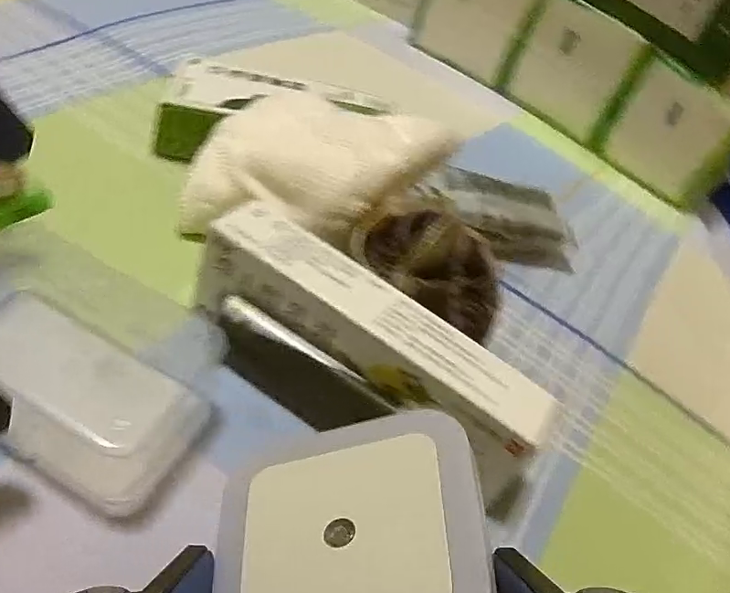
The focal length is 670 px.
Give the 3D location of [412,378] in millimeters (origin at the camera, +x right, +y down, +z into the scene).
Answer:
(14, 24, 203)

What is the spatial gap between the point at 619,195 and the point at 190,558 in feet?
1.331

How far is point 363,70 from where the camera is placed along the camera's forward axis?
44.8 cm

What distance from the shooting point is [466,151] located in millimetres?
408

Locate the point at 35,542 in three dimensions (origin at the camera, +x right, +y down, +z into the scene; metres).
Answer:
(-0.086, 0.061, 0.154)

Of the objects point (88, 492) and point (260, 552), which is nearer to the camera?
point (260, 552)

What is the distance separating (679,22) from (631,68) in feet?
0.165

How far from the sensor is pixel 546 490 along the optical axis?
231 millimetres

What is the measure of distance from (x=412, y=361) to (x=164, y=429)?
77 millimetres

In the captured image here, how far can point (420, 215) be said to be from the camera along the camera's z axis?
0.817 ft

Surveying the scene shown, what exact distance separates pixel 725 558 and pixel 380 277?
17.9 centimetres

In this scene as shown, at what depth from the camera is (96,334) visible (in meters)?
0.213

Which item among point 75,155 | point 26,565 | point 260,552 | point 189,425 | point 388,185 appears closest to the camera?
point 260,552

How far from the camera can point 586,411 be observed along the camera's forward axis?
0.271 meters

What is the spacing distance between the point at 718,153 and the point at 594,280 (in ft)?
0.596

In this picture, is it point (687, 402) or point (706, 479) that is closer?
point (706, 479)

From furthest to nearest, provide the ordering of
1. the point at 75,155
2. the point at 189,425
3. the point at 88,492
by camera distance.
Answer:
1. the point at 75,155
2. the point at 189,425
3. the point at 88,492

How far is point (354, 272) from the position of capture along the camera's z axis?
0.223 m

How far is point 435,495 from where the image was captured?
0.121m

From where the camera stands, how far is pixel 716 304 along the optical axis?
1.265ft

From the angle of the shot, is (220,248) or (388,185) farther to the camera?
(388,185)

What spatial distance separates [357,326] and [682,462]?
0.165m

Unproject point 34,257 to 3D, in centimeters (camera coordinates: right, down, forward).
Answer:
(-12.0, -1.8, 23.1)
